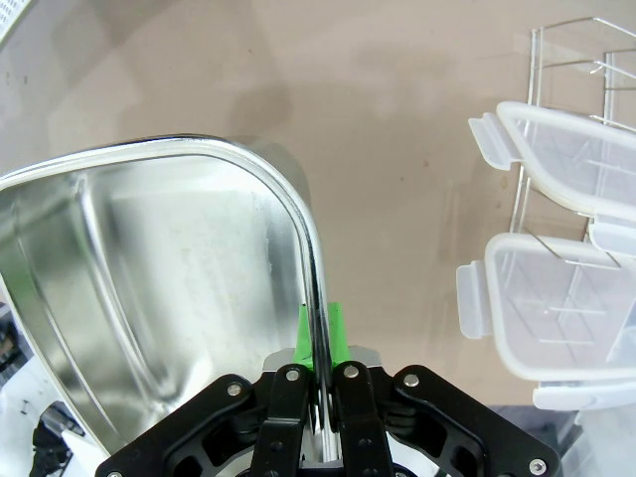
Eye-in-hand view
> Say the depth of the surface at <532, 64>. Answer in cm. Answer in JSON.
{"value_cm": 26.3}
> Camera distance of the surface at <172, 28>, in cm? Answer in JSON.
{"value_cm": 30.1}
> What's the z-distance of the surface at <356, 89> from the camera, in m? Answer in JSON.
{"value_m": 0.304}
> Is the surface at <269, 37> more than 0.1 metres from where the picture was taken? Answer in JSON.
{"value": true}
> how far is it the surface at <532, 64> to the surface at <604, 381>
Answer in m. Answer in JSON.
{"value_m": 0.279}
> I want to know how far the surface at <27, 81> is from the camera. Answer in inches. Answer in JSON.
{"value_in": 13.6}
